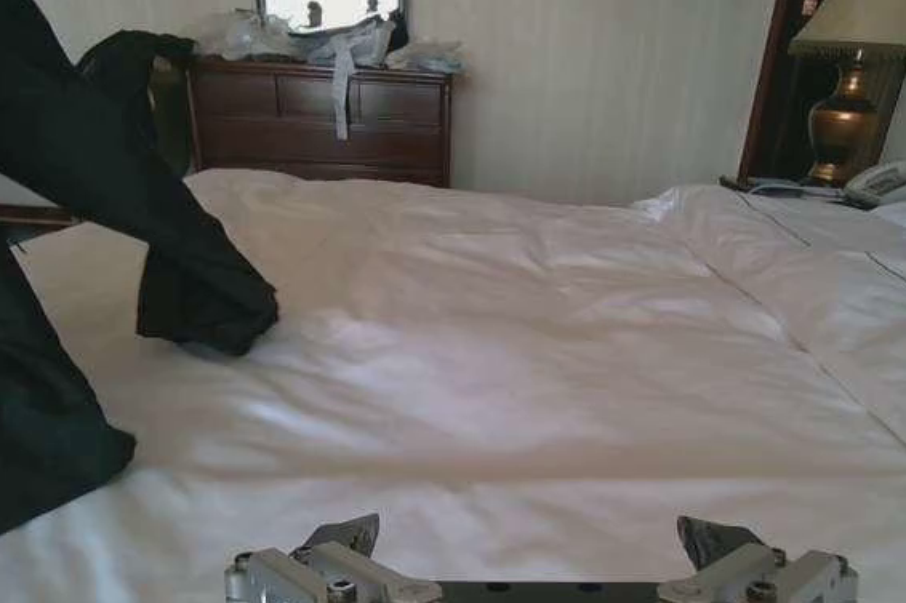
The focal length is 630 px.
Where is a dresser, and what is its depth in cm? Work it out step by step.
Location: (261, 114)
Edge pixels: (191, 113), (450, 131)
Size in pixels = √((450 − 191)² + (131 − 113)²) = 260 px
Actual size ≈ 115.6 cm
Distance from the camera = focal length × actual size ÷ size in pixels = 630 × 115.6 ÷ 260 = 280.1 cm
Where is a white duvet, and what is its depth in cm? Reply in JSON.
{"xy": [525, 379], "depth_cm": 59.1}
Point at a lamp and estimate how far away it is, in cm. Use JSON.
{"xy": [855, 31], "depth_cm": 190.8}
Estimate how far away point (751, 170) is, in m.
3.334
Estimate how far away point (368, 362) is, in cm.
61.3
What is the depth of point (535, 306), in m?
0.791
